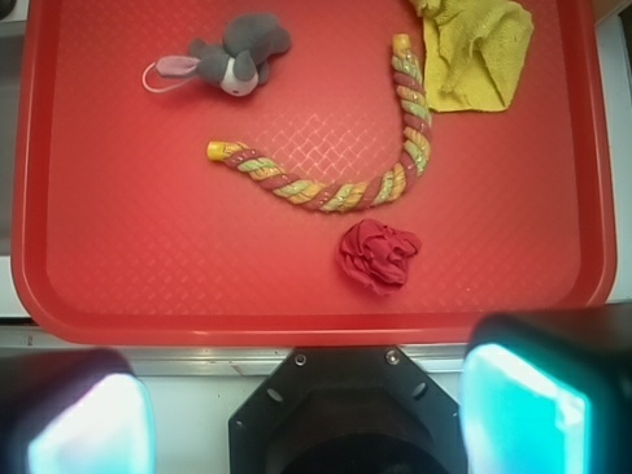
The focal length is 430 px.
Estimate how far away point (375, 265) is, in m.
0.26
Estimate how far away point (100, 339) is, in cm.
27.3
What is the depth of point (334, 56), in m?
0.30
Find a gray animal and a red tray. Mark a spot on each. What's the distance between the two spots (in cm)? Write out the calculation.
Gray animal: pixel (230, 56), depth ≈ 27.5 cm
Red tray: pixel (113, 260), depth ≈ 28.7 cm
Offset in the image plane ≈ 15.6 cm
Depth offset = 28.7 − 27.5 = 1.2 cm
Straight-line distance = √(offset in the image plane² + depth offset²) = √(15.6² + 1.2²) = 15.6 cm
